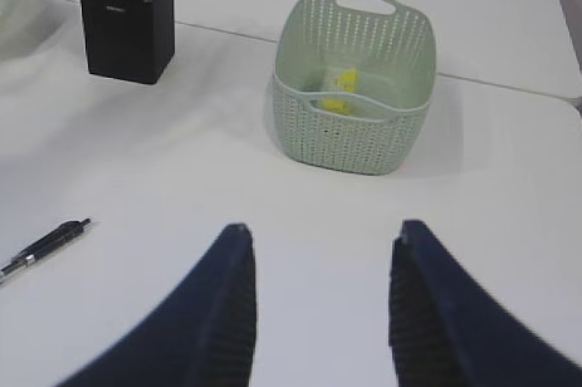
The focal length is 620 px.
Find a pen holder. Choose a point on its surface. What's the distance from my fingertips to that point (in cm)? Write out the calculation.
Where the fingertips would meet: pixel (320, 239), depth ≈ 12.1 cm
Pen holder: pixel (127, 30), depth ≈ 63.5 cm
Forward = object depth − fingertip depth = 63.5 − 12.1 = 51.4 cm
Right of the fingertips ≈ -20.3 cm
Down from the fingertips ≈ -10.7 cm
Straight-line distance = √(forward² + right² + down²) = √(51.4² + (-20.3)² + (-10.7)²) = 56.3 cm
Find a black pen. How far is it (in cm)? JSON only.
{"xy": [71, 229], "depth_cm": 49.6}
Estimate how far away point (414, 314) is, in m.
0.10
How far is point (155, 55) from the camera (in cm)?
65.5
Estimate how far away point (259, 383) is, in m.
0.42
